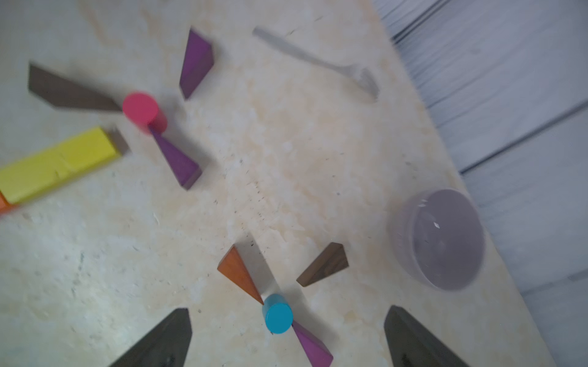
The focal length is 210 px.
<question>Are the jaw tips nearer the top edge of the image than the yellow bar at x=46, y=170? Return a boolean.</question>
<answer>False</answer>
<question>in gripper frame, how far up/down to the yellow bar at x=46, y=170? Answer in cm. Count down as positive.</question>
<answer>-2.4</answer>
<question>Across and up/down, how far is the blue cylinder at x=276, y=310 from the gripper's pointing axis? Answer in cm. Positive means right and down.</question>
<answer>(-1.5, 10.5)</answer>
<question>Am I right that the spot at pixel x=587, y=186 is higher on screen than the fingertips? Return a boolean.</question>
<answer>True</answer>
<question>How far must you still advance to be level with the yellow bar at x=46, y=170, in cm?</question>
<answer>11.2</answer>
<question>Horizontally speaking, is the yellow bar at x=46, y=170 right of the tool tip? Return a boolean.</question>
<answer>False</answer>
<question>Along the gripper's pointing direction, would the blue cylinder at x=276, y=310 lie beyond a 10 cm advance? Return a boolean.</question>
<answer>False</answer>
